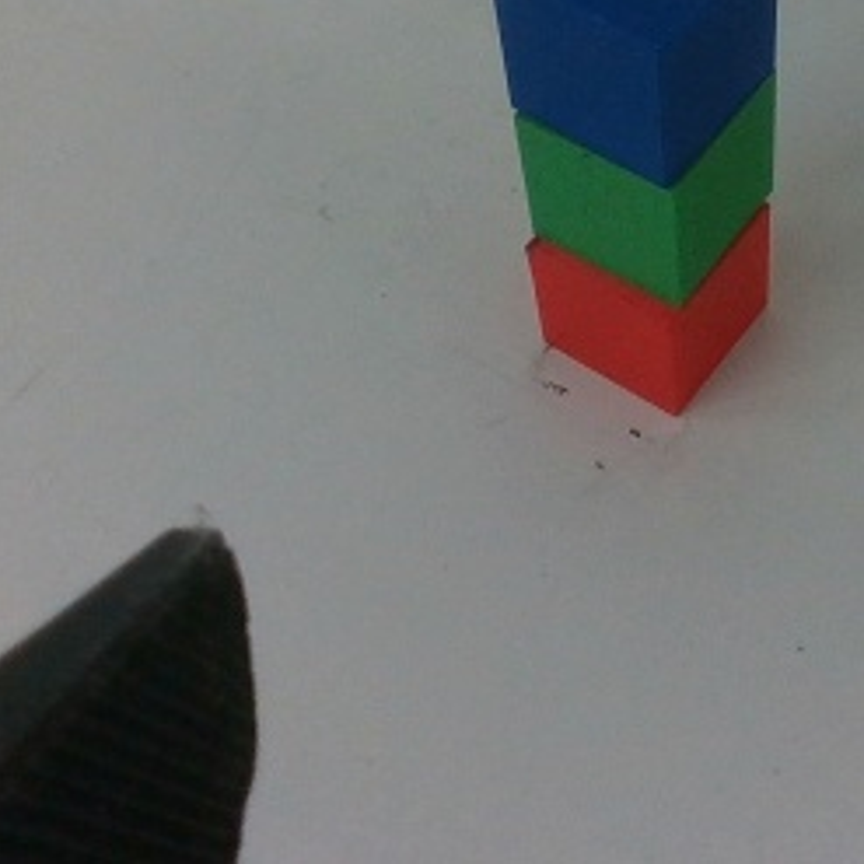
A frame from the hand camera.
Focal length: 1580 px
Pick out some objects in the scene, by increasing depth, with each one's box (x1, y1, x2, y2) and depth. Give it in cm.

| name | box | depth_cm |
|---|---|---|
| green cube | [518, 77, 777, 304] | 40.8 |
| red cube | [525, 203, 770, 413] | 45.4 |

